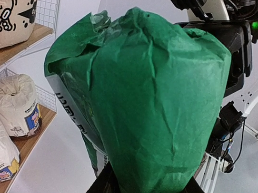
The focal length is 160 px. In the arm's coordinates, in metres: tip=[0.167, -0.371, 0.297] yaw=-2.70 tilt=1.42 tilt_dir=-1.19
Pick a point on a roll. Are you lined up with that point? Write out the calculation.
Roll: at (149, 100)
Spot straight below the gripper: (145, 166)
Error right in the image: about -0.023 m (measured parallel to the ground, though from here the point appears right of the landing spot)
Error up in the image: about -0.011 m (measured parallel to the ground, though from here the point appears above the landing spot)
Image right, in the arm's axes = (cos(yaw), sin(yaw)) = (cos(-2.70), sin(-2.70)) = (-0.904, -0.427)
Image up, in the arm's axes = (-sin(yaw), cos(yaw)) = (0.427, -0.904)
Move = error right * image right + error up * image up = -0.023 * (-0.904, -0.427) + (-0.011) * (0.427, -0.904) = (0.016, 0.020) m
Target = tip + move = (0.167, -0.371) + (0.016, 0.020) = (0.183, -0.351) m
Length of the move = sqrt(0.016^2 + 0.020^2) = 0.026 m
Lined up (within 0.02 m)? 0.026 >= 0.02, so no
